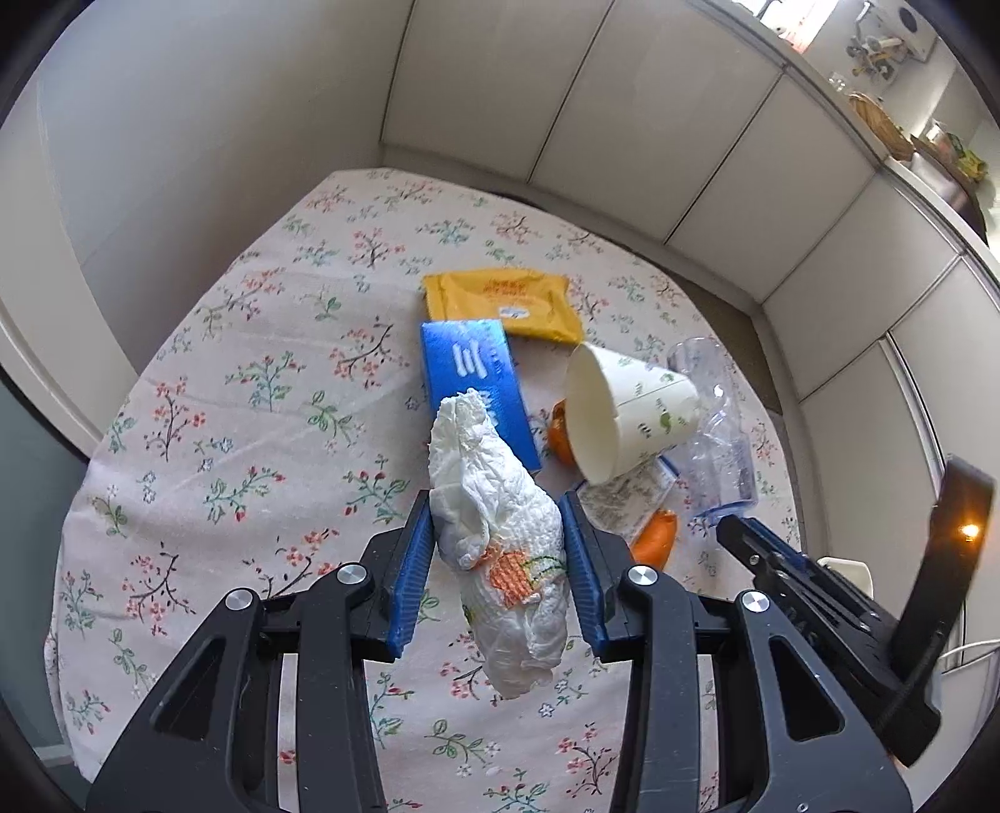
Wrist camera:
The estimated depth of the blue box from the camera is 23.0 centimeters.
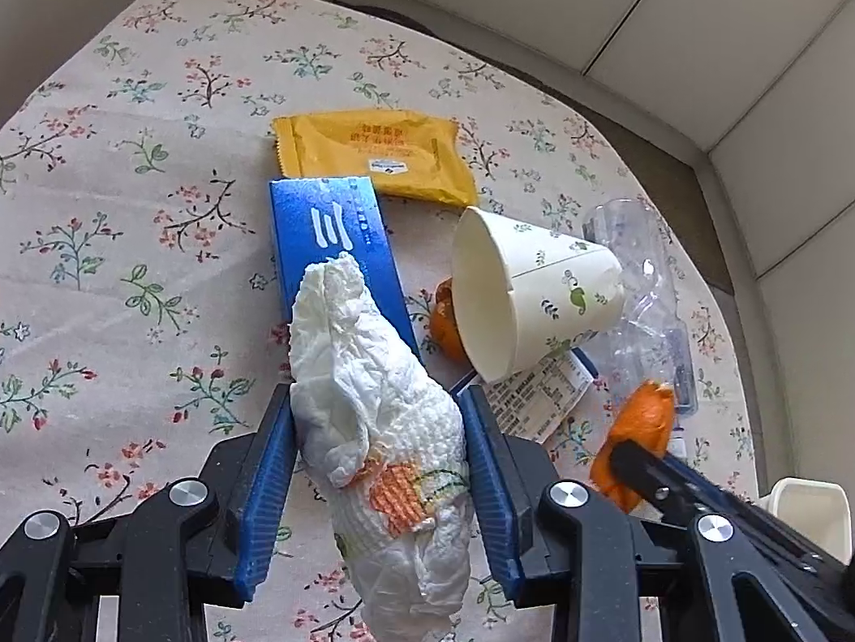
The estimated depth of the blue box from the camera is 24.0 centimeters.
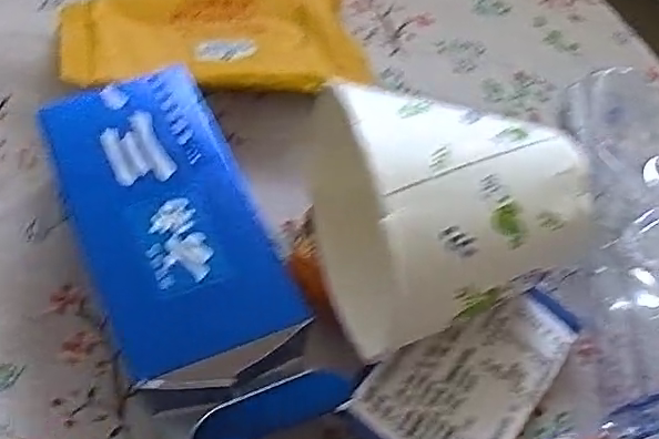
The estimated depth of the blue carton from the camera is 19.2 centimeters.
